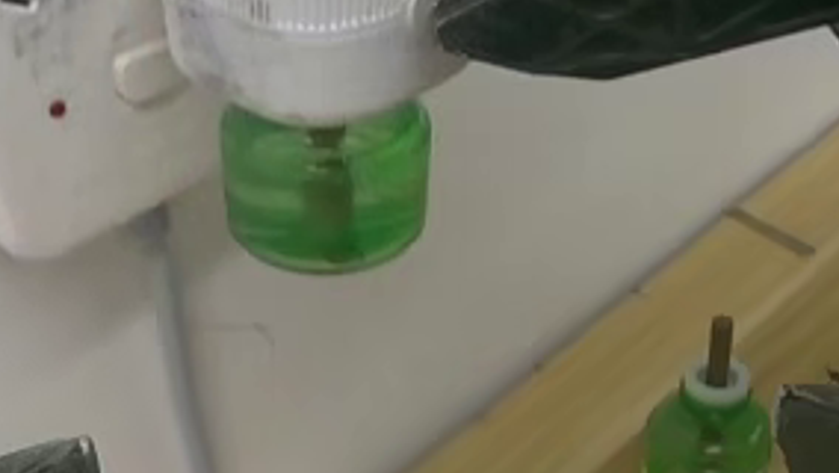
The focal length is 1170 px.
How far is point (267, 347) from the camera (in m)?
0.361
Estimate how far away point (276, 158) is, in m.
0.222
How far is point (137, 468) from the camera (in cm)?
34.1
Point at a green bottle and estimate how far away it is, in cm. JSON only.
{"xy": [320, 199], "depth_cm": 22.5}
